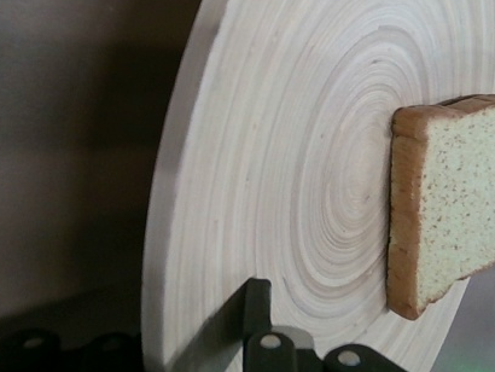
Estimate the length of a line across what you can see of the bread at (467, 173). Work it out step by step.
Real size ~ 10.6 cm
Edges: (464, 278), (471, 95)
Size in pixels = sqrt((471 - 464)**2 + (278 - 95)**2) = 183 px
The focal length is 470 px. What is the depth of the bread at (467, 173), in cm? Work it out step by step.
Distance = focal length * real size / size in pixels = 470 * 10.6 / 183 = 27.2 cm
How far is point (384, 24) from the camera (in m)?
0.196
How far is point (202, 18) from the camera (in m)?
0.094
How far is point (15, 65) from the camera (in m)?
0.107
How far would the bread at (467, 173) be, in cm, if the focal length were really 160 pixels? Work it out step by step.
Distance = focal length * real size / size in pixels = 160 * 10.6 / 183 = 9.3 cm
